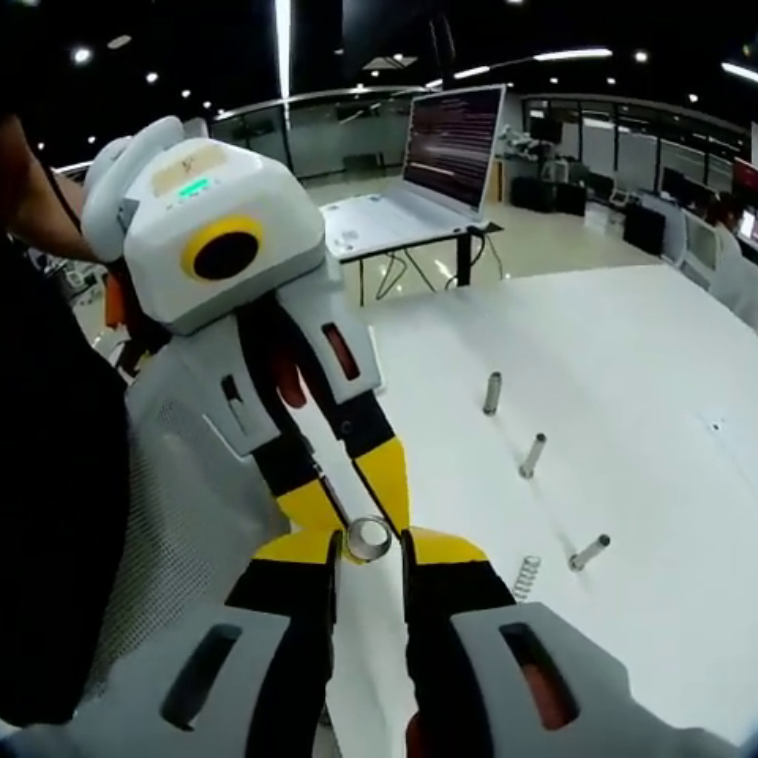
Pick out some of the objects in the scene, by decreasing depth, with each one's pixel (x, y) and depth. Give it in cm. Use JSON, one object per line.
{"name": "computer monitor", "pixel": [548, 130], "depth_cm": 336.4}
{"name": "office chair", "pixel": [619, 196], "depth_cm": 324.0}
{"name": "laptop", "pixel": [441, 187], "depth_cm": 54.1}
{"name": "computer monitor", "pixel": [449, 152], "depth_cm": 48.9}
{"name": "office chair", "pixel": [196, 520], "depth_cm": 25.5}
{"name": "metal spring", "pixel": [523, 586], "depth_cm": 22.4}

